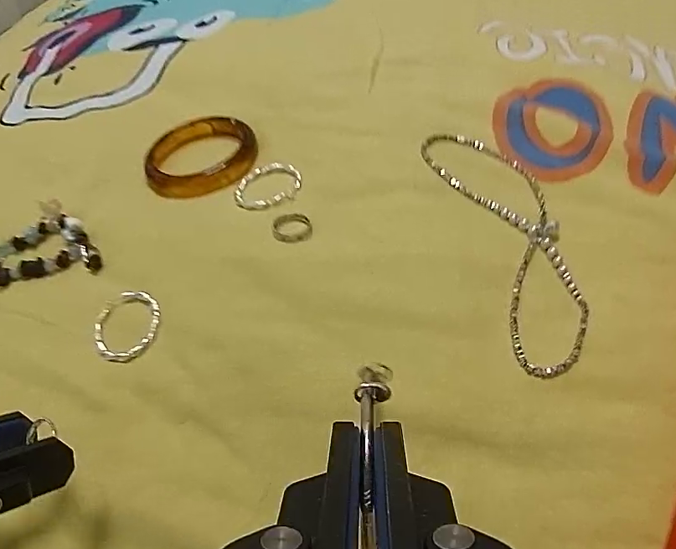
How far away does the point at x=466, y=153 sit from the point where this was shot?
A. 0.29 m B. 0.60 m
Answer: A
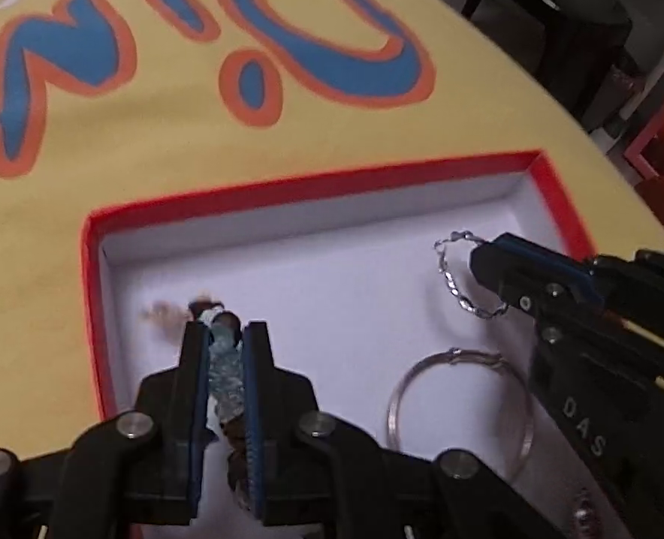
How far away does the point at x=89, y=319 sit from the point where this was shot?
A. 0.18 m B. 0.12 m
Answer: B
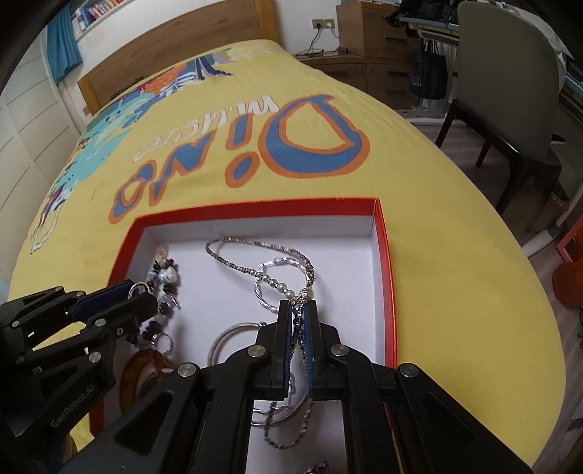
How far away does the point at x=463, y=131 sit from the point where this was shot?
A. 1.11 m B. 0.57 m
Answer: A
